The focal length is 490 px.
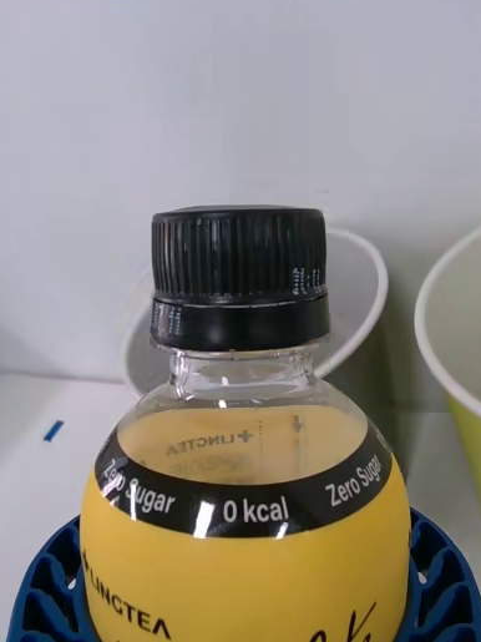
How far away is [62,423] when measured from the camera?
69.8 cm

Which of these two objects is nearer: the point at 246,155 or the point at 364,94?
the point at 364,94

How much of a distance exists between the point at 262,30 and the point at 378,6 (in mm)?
77

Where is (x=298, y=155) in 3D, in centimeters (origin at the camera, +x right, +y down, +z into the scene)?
(4.4, -12.6, 37.4)

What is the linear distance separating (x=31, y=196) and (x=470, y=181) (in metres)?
0.429

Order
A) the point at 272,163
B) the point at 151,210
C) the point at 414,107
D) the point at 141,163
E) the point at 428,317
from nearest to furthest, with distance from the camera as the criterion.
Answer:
1. the point at 428,317
2. the point at 414,107
3. the point at 272,163
4. the point at 141,163
5. the point at 151,210

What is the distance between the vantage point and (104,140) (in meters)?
0.440

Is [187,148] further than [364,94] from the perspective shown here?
Yes

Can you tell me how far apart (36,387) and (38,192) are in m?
0.384

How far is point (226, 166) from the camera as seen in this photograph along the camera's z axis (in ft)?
1.335

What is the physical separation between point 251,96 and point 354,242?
13.2 cm

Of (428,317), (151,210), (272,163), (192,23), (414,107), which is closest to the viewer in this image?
(428,317)

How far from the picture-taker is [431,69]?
298 mm

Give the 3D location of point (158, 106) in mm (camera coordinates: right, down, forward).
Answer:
(-65, -172, 396)

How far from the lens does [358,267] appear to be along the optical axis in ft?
1.224

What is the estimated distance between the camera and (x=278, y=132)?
1.212 ft

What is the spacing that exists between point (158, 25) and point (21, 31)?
130 millimetres

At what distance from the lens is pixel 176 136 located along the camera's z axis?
0.408 meters

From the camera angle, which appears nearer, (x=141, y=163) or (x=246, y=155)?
(x=246, y=155)

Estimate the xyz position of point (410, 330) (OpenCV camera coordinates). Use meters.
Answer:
(0.156, 0.009, 0.447)

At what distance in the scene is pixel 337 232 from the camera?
396 mm

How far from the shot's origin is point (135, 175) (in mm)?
454

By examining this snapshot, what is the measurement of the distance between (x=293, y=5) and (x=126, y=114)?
16.7 cm
